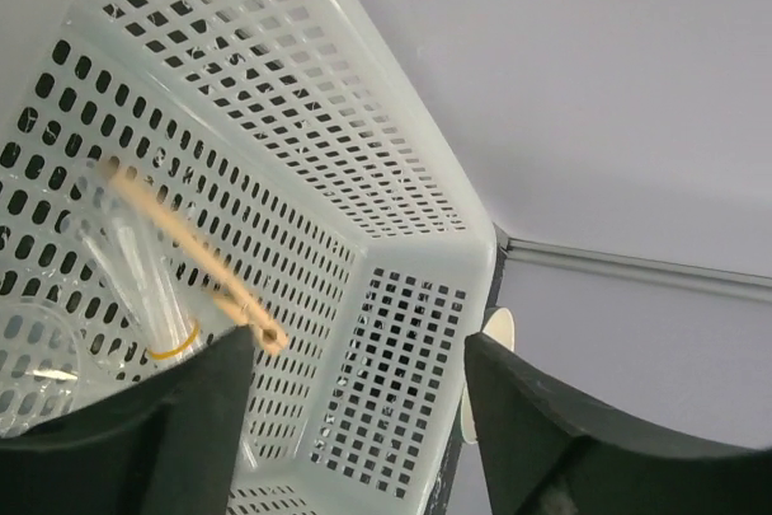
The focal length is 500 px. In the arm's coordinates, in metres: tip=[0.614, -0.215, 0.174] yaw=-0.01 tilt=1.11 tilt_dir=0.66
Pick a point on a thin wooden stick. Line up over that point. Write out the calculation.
Thin wooden stick: at (188, 249)
Spot straight below the gripper: (91, 263)
Gap right in the picture ≈ 0.051 m
Gap up in the picture ≈ -0.002 m
Picture right, in the arm's axes = (cos(yaw), sin(yaw)) = (cos(-0.01), sin(-0.01)) = (1.000, -0.010)
Picture up, in the arm's axes = (-sin(yaw), cos(yaw)) = (0.010, 1.000)
Move = gap right · picture right + gap up · picture up = 0.051 · (1.000, -0.010) + (-0.002) · (0.010, 1.000) = (0.051, -0.003) m
Target = tip + move = (0.614, -0.215) + (0.051, -0.003) = (0.665, -0.218) m
Distance to move = √(0.051² + (-0.003)²) = 0.051 m
Already lined up (within 0.02 m)? 0.051 ≥ 0.02, so no
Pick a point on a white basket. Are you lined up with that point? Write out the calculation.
White basket: at (398, 186)
Spot straight below the gripper: (91, 263)
Gap right in the picture ≈ 0.166 m
Gap up in the picture ≈ 0.026 m
Picture right, in the arm's axes = (cos(yaw), sin(yaw)) = (cos(-0.01), sin(-0.01)) = (1.000, -0.010)
Picture up, in the arm's axes = (-sin(yaw), cos(yaw)) = (0.010, 1.000)
Move = gap right · picture right + gap up · picture up = 0.166 · (1.000, -0.010) + 0.026 · (0.010, 1.000) = (0.166, 0.024) m
Target = tip + move = (0.614, -0.215) + (0.166, 0.024) = (0.780, -0.191) m
Distance to move = √(0.166² + 0.024²) = 0.168 m
Lined up (within 0.02 m)? 0.168 ≥ 0.02, so no
